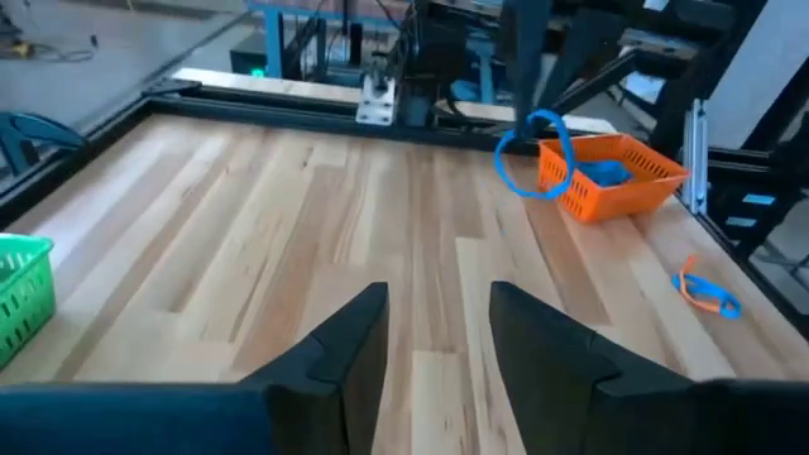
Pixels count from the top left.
### If this photo were placed immediately to the right of another photo, would the green basket at x=27, y=277 be closer to the join than to this photo's outer edge?
(A) no
(B) yes
(B)

### If you read the photo like a line of Hebrew text, does the green basket at x=27, y=277 come before or after the middle?
(A) after
(B) before
(A)

